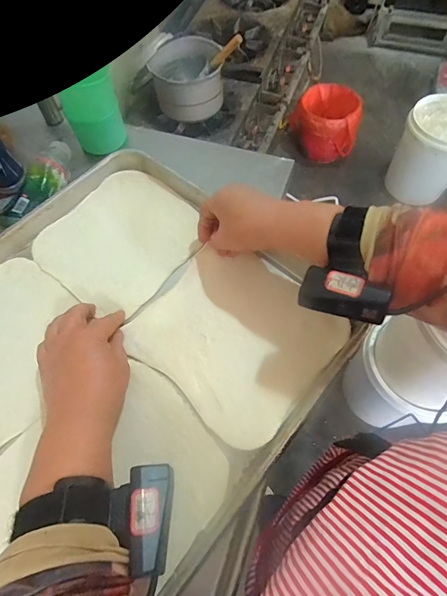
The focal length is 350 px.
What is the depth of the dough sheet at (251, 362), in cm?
38.9
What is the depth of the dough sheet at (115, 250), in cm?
45.2
